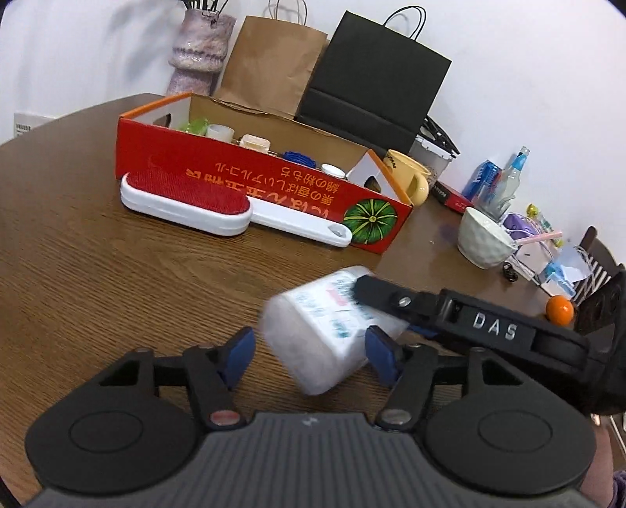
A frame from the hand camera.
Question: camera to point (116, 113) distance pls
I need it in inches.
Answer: 16.5 inches or so.

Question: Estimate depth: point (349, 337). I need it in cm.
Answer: Maybe 15.2 centimetres.

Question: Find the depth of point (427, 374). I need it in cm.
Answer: Point (427, 374) sits about 8.1 centimetres away.

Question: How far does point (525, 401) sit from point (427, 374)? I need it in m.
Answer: About 0.033 metres apart.

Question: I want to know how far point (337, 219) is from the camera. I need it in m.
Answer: 0.308 metres.

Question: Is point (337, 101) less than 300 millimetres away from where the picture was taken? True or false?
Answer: false

